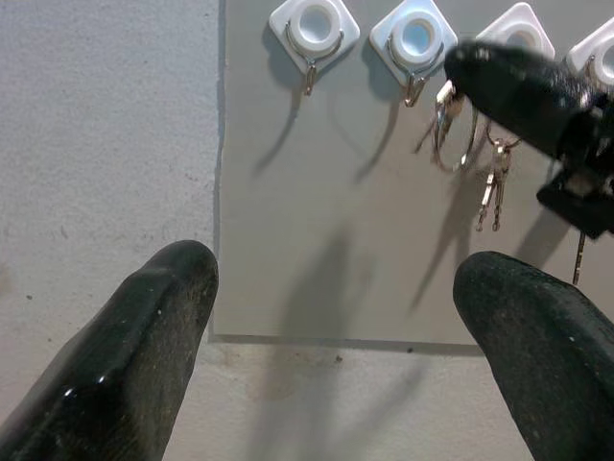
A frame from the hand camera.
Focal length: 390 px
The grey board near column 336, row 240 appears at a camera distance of 26cm.
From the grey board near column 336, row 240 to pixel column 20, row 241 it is 20cm.
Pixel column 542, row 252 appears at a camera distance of 27cm.
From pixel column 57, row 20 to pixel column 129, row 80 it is 5cm.
